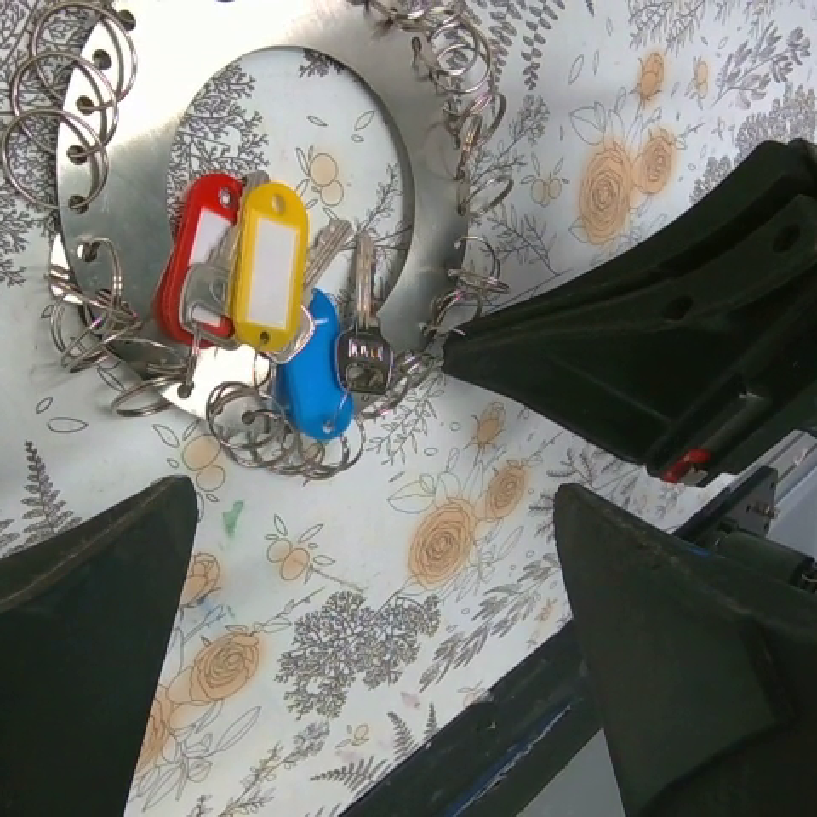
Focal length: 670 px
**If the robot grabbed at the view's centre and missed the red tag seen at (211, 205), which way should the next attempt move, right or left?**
Left.

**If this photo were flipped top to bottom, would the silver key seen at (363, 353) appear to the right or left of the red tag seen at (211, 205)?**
Right.

